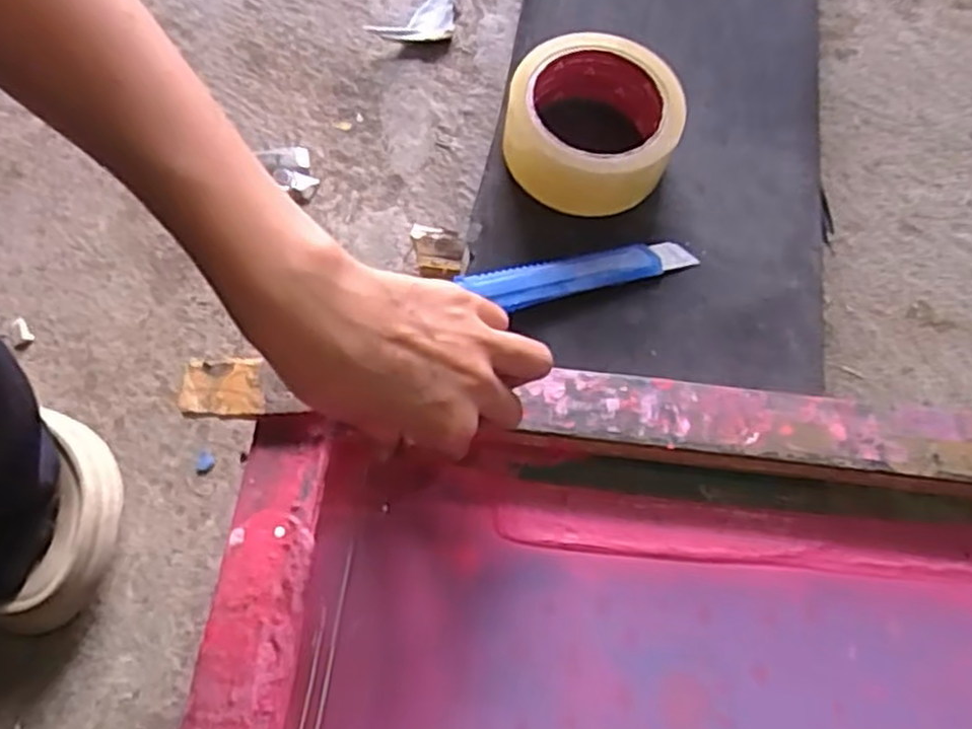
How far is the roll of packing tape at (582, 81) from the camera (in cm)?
45.0
